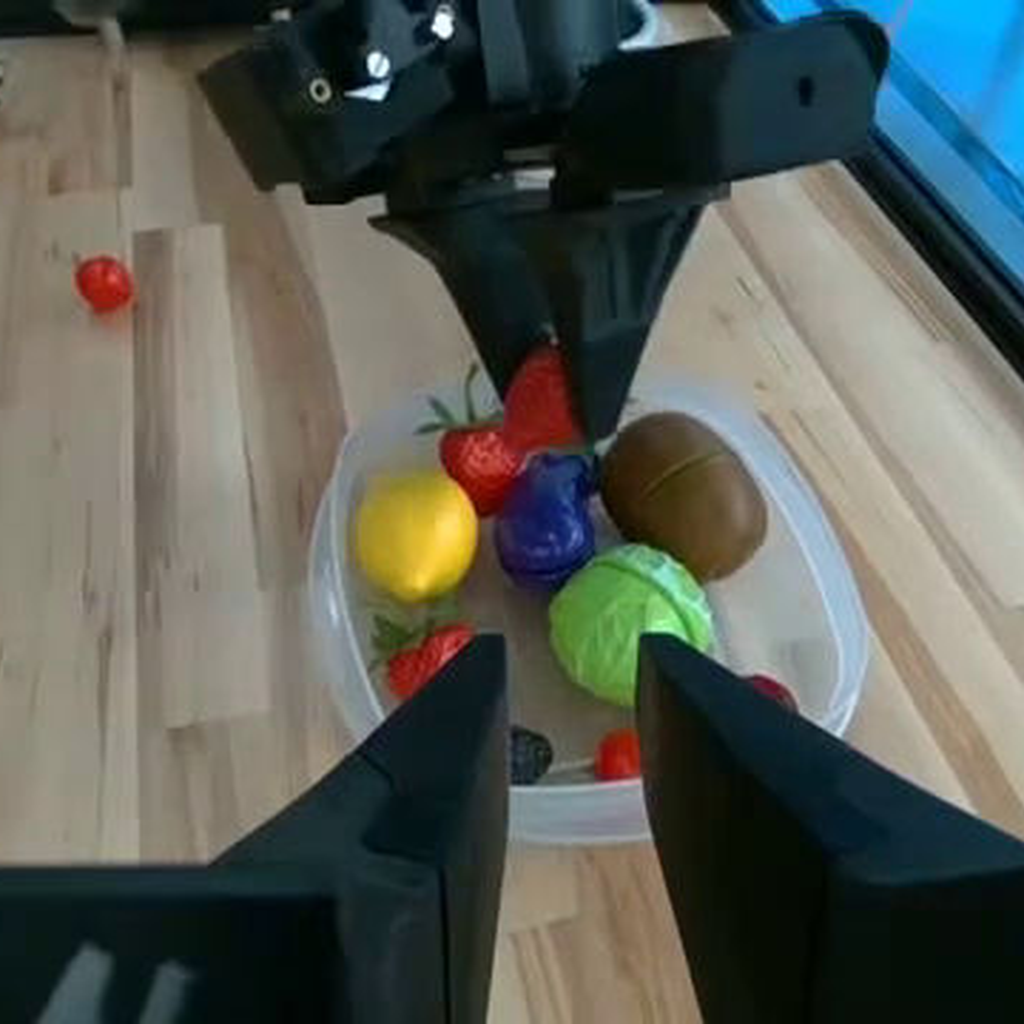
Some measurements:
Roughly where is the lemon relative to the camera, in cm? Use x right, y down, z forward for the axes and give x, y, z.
(-2.7, -0.1, 31.2)

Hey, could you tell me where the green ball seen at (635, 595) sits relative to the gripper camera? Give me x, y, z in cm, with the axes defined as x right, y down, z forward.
(4.5, 2.5, 29.5)

